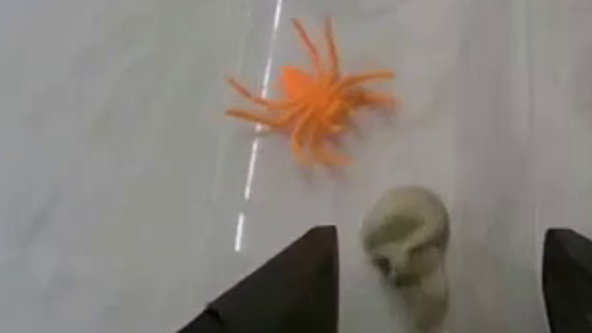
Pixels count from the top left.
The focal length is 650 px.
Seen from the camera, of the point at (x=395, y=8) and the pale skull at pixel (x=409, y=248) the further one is the point at (x=395, y=8).
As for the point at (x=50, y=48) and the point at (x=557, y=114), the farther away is the point at (x=50, y=48).
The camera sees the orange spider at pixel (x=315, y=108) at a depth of 135 mm.
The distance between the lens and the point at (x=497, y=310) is 116 mm.
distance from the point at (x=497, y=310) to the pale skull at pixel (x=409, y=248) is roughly 20 mm
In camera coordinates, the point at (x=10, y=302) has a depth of 130 mm.
